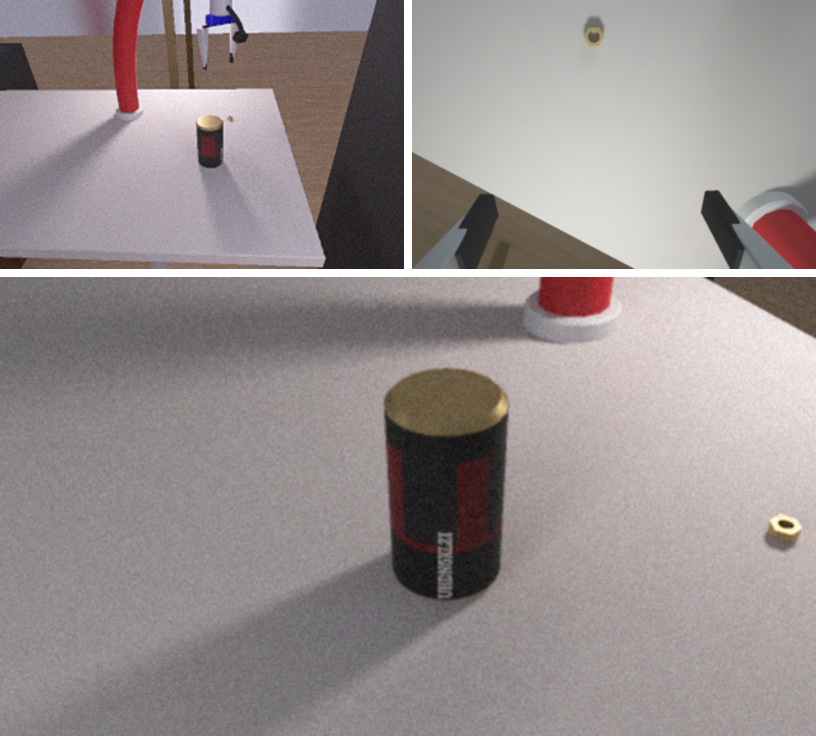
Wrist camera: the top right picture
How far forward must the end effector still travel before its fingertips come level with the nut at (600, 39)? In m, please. approx. 0.150 m
